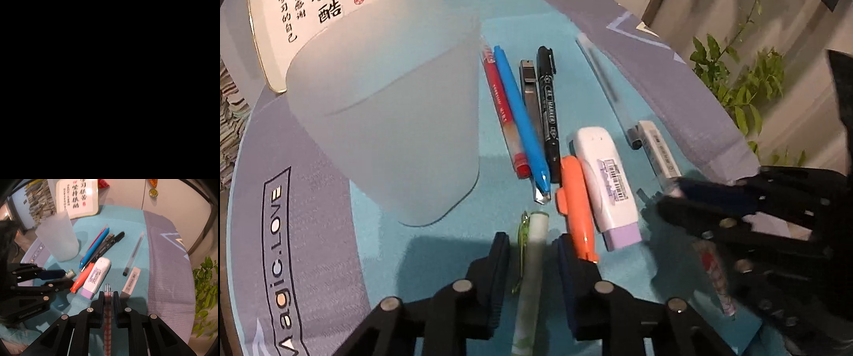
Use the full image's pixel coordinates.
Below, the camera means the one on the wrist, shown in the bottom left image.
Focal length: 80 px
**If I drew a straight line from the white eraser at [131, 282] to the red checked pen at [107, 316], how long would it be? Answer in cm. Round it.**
About 7cm

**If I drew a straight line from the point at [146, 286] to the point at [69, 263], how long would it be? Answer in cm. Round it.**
About 17cm

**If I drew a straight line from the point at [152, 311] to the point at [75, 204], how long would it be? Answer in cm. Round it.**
About 42cm

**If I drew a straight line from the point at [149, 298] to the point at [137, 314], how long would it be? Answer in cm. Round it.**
About 8cm

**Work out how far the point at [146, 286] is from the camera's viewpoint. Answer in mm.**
About 142mm

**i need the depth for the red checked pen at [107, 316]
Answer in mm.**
About 105mm

